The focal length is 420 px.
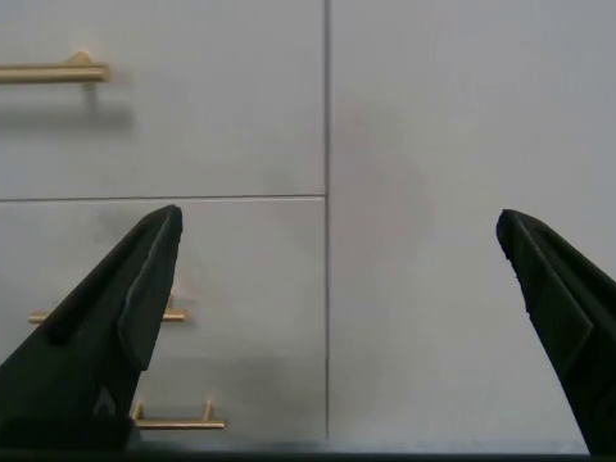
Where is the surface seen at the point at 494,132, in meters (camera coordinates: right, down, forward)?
(0.135, -0.071, 0.300)

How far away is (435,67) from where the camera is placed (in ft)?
0.880

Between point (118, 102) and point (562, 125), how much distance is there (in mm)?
310

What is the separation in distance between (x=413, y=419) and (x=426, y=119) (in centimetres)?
48.3

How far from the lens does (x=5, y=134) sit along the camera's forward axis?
0.296 metres

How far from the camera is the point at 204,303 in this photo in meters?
0.423

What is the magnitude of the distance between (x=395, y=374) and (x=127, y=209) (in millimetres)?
368

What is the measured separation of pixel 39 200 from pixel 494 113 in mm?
356

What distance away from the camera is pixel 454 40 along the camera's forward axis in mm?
257

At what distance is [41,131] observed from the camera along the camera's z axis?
296 millimetres

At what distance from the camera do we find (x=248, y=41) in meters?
0.257

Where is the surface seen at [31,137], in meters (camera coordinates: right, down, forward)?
(-0.197, -0.066, 0.299)

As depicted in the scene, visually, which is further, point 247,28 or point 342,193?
point 342,193

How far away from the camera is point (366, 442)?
65.9 cm

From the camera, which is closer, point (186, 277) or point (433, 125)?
point (433, 125)

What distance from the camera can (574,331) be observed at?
0.090 m

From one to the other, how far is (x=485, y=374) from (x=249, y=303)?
0.323 m

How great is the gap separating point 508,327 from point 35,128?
479mm

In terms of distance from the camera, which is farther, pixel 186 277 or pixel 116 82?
pixel 186 277

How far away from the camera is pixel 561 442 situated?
0.675 m

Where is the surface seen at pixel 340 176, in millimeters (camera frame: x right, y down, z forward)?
(25, -42, 324)
